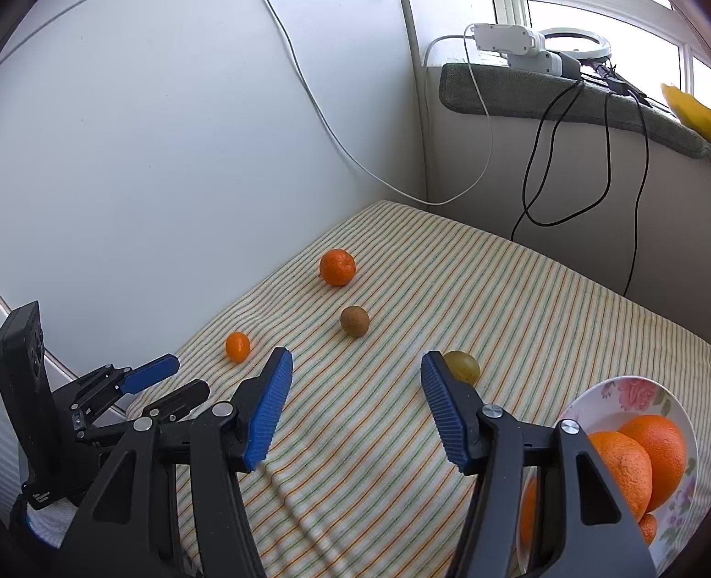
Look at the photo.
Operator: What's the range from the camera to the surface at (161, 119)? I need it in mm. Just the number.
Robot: 169
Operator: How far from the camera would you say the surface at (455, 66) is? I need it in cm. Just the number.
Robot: 30.3
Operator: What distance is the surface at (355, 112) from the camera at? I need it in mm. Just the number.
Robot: 319
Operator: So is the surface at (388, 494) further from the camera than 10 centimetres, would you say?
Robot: yes
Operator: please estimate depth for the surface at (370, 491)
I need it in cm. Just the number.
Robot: 15.1
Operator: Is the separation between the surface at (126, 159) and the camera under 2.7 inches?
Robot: no
